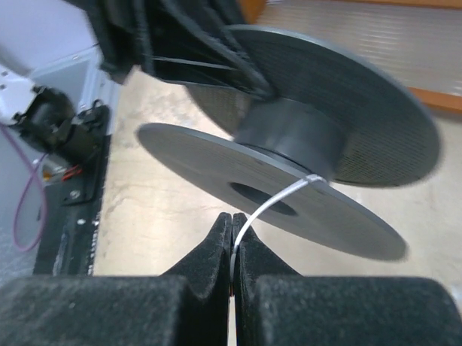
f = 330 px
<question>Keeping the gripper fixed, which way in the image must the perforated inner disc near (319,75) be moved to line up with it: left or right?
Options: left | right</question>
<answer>left</answer>
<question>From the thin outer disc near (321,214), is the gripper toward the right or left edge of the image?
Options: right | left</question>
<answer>left</answer>
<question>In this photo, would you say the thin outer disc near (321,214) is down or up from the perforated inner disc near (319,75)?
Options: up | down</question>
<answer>down</answer>
